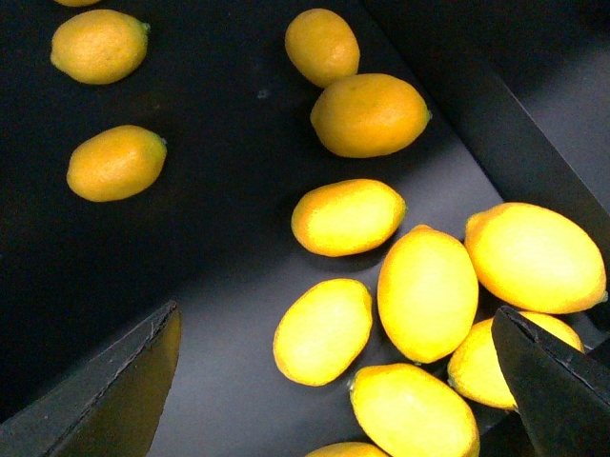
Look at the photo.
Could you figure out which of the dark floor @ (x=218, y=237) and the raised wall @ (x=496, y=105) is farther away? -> the dark floor
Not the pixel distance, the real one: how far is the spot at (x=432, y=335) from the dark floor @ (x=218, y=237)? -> It's about 188 mm.
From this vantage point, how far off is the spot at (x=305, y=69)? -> The spot at (x=305, y=69) sits about 330 mm away.
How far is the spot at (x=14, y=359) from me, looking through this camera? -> It's 310 mm away.
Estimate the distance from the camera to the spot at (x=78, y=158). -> 310 mm or so.
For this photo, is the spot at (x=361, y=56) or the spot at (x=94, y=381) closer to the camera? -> The spot at (x=94, y=381) is the nearer one.
